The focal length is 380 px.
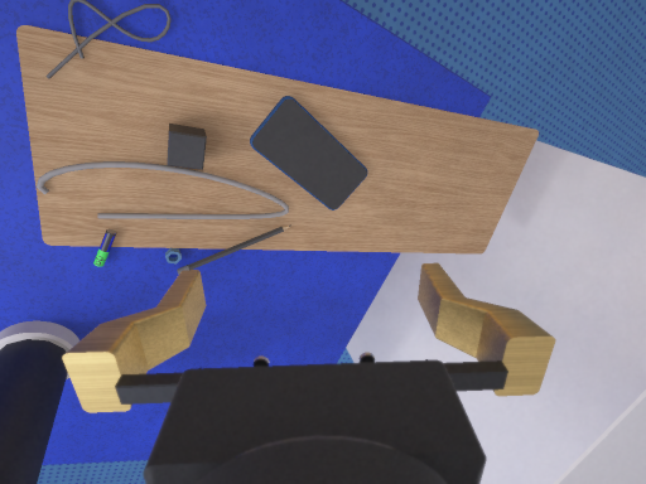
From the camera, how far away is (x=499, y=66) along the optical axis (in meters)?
1.509

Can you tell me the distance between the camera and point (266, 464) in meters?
0.071

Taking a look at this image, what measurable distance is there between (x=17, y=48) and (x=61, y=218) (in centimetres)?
15.7

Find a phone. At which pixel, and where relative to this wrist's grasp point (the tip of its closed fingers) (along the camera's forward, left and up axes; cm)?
(308, 153), offset (25.3, 1.2, 12.4)

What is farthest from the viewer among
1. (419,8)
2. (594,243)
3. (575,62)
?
(575,62)

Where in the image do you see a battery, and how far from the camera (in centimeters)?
(105, 247), 41.0 centimeters

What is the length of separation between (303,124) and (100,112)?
198mm

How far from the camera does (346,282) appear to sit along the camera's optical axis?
0.569 metres

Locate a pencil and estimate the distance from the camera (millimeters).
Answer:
(234,248), 466 millimeters

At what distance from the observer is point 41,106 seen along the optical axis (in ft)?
1.114

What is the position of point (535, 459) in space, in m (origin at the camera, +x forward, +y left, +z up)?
(0.637, -0.358, -0.366)

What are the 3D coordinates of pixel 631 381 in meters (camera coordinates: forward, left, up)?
(0.552, -0.449, -0.203)

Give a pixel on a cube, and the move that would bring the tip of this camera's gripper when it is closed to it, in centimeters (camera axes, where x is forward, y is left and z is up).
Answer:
[186,146], offset (18.1, 12.7, 11.3)

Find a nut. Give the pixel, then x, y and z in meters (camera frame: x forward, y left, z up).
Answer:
(176, 259), at (0.451, 0.175, -0.020)

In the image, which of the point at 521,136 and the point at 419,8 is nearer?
the point at 521,136

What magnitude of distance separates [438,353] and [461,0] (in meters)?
1.222

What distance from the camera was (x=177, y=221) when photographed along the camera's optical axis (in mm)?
433

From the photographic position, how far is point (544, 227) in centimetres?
71.5

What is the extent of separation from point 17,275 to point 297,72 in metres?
0.370

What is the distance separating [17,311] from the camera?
42.5 cm

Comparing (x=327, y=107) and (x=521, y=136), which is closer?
(x=327, y=107)

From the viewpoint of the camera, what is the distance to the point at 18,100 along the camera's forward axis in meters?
0.334
